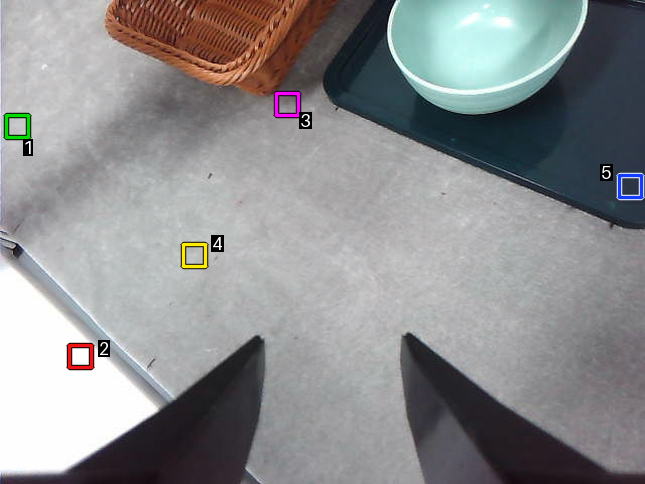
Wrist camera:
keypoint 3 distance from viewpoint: 15.3 in
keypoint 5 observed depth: 11.0 in
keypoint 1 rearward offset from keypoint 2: 5.0 in
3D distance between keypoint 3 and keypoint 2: 10.5 in
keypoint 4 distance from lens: 14.3 in
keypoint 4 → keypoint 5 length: 12.1 in
